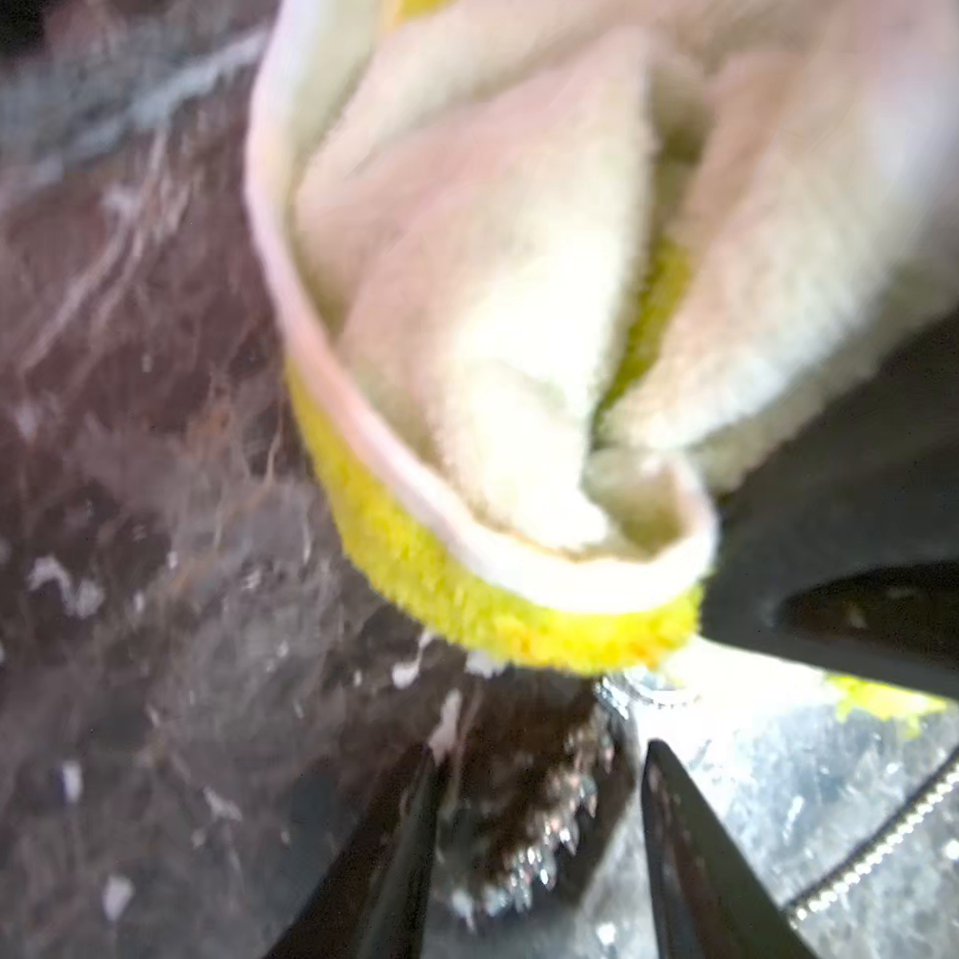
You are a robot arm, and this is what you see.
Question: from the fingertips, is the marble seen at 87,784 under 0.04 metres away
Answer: No

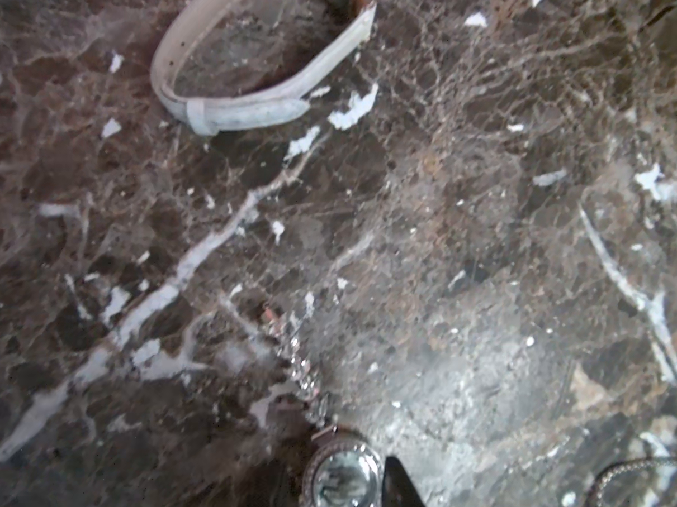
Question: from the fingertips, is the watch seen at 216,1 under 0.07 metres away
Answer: No

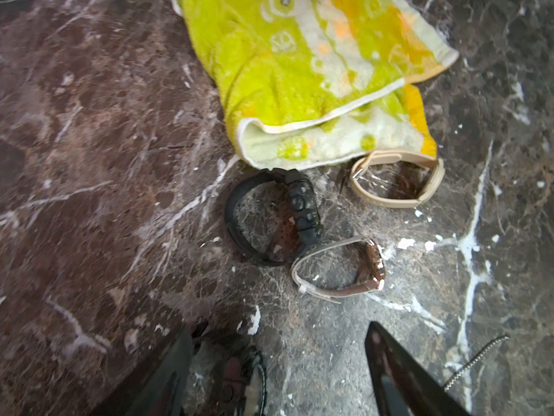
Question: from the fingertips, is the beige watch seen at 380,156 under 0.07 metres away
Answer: No

